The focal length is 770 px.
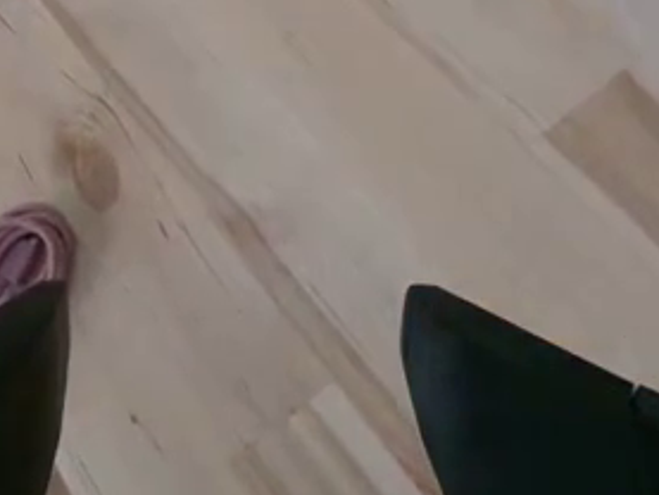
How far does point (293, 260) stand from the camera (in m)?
0.249

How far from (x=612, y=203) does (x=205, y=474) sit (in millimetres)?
143

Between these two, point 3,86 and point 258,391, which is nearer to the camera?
point 258,391

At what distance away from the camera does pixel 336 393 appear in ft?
0.778

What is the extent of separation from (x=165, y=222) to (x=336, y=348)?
7.1 cm

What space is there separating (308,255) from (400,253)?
28 millimetres

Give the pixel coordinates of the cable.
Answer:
(10,260)

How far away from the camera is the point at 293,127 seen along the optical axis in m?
0.261

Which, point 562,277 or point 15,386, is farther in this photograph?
point 562,277

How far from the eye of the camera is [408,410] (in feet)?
0.766

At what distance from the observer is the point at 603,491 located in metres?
0.072

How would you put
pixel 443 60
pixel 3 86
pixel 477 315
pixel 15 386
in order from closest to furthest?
pixel 15 386, pixel 477 315, pixel 443 60, pixel 3 86

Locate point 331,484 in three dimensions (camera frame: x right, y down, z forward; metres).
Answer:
(-0.001, 0.068, 0.231)

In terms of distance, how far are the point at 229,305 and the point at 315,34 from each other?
0.324 ft

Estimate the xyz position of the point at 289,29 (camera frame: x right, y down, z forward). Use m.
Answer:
(-0.015, -0.077, 0.271)

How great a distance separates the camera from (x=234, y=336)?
0.246 metres

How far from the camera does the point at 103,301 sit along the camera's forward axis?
0.255 meters

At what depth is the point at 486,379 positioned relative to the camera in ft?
0.288
